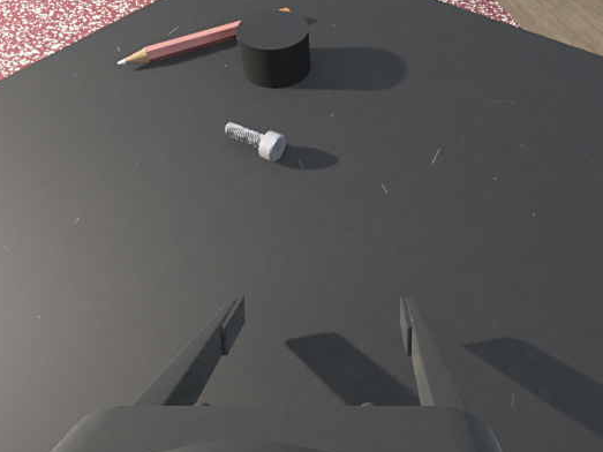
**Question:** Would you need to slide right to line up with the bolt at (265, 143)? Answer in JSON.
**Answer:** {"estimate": false}

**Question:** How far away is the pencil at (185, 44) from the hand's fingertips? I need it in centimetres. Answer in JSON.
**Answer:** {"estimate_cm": 21.0}

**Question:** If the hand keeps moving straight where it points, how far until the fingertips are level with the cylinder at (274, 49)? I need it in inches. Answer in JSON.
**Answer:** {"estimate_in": 4.1}

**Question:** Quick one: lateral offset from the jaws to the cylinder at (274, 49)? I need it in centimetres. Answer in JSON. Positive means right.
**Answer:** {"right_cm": -3.5}

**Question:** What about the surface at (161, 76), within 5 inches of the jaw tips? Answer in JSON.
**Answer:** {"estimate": false}

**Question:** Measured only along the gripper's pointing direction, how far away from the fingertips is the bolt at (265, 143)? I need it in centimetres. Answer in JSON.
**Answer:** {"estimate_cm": 6.7}

